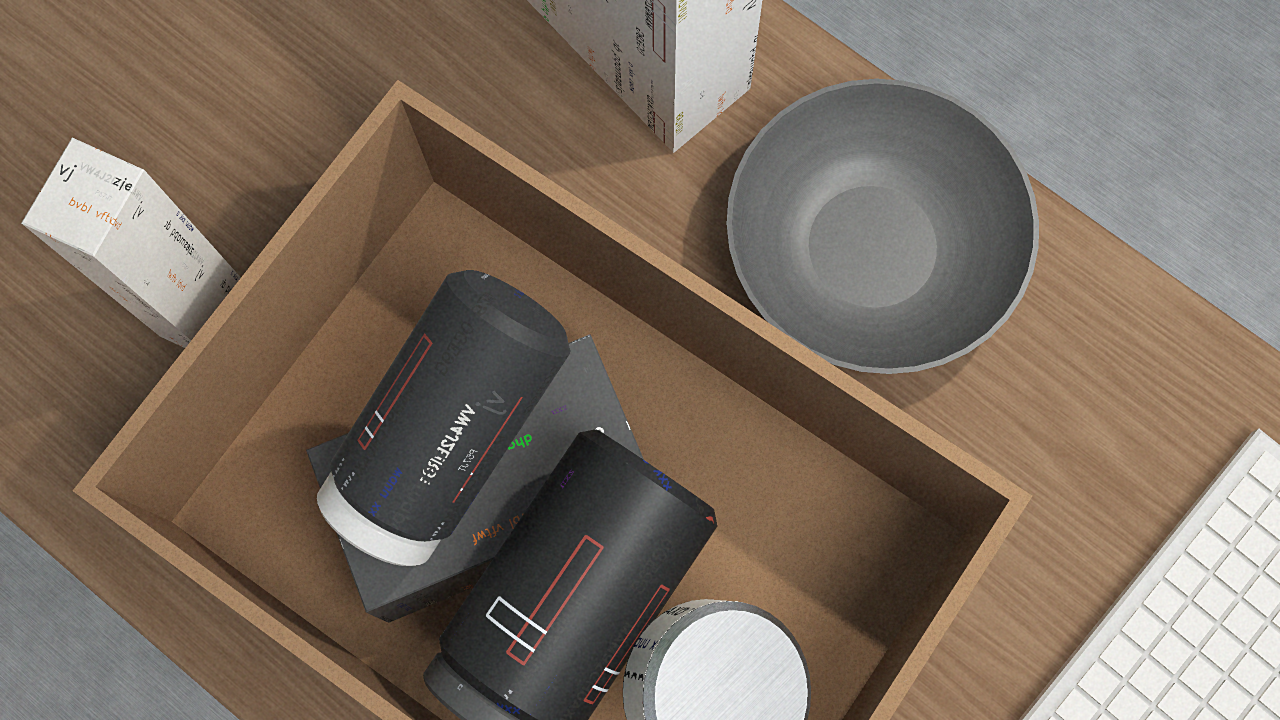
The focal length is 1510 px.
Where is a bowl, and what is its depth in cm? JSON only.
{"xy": [883, 225], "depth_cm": 87.7}
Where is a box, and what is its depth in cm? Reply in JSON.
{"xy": [131, 241], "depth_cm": 70.5}
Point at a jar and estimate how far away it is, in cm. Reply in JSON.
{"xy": [570, 588], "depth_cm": 69.0}
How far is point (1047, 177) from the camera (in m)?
1.80
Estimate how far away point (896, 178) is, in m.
0.88
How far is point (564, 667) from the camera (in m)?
0.69
